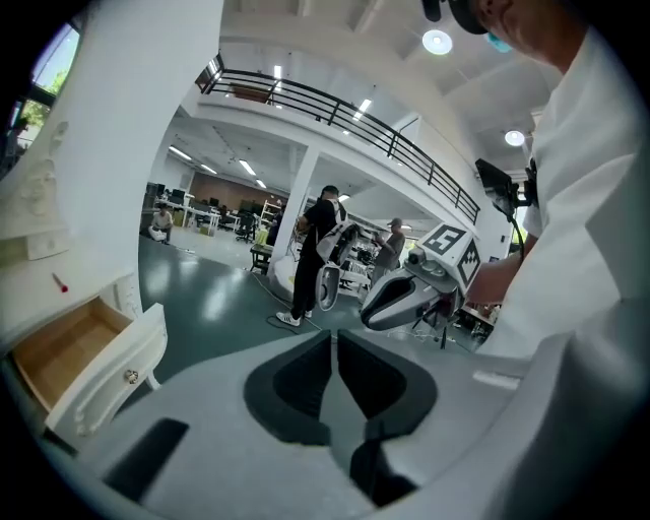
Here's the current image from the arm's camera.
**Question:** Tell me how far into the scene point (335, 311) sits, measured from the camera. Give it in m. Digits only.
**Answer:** 2.39

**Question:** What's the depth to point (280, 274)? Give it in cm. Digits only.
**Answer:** 225

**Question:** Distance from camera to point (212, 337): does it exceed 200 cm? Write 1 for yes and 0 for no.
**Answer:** 0

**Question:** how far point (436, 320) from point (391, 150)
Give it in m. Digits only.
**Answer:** 3.82

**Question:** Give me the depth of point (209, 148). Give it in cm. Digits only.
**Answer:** 331

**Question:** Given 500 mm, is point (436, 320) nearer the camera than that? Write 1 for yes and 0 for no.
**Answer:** 1

